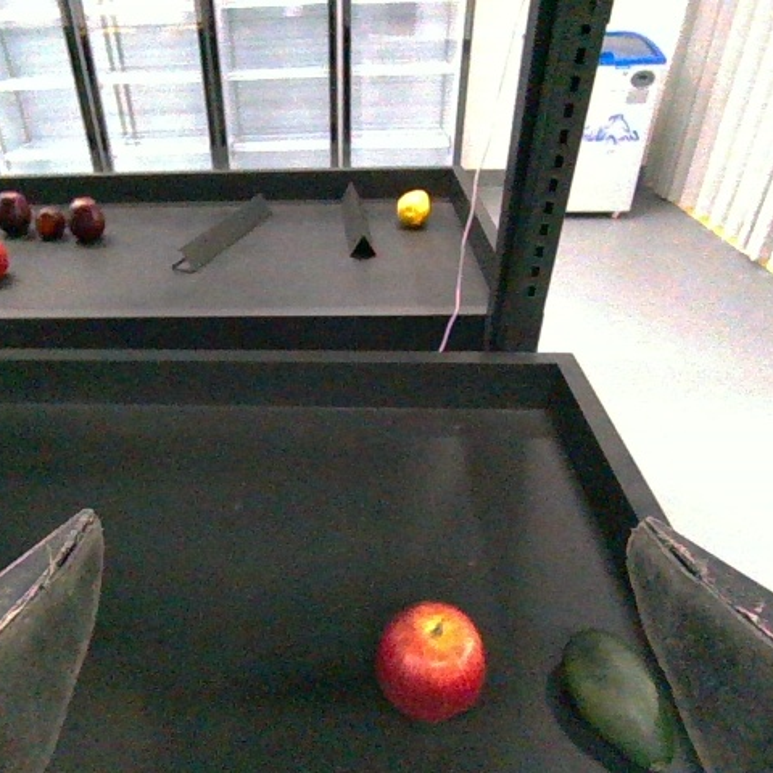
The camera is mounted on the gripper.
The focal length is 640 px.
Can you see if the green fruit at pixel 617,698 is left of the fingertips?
Nope.

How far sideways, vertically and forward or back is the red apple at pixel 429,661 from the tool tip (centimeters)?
right: 7.5, down: 32.7 and forward: 22.7

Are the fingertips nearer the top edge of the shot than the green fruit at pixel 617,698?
Yep.

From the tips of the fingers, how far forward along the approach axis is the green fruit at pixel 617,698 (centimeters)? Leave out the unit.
20.7

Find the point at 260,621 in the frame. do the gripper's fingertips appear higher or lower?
Higher.

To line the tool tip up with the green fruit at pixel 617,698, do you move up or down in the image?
down

